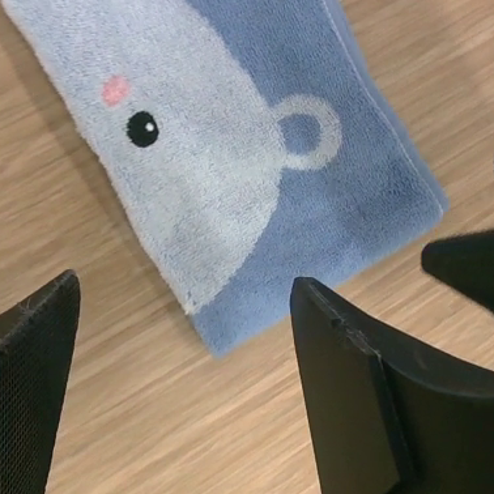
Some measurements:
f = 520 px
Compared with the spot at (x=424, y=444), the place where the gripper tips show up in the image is higher.
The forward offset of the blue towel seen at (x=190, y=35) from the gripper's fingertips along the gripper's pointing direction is 11.7 cm.
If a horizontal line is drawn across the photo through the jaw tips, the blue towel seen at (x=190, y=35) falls above it.
